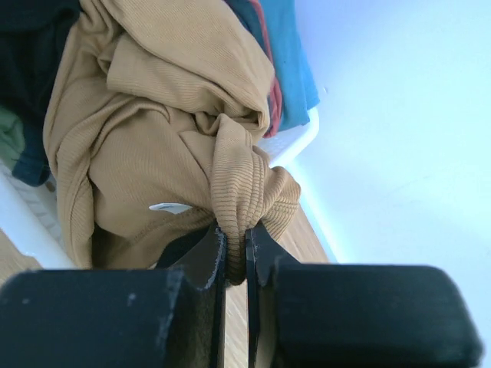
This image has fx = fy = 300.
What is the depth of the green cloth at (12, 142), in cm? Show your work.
Real span ≈ 3.6 cm
Endpoints: (12, 113), (12, 168)
Span in pixels = 168 − 113 = 55 px
Distance from the camera = focal length × real span / span in pixels = 300 × 3.6 / 55 = 19.6 cm
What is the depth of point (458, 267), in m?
0.441
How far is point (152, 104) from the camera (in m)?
0.153
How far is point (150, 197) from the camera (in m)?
0.143
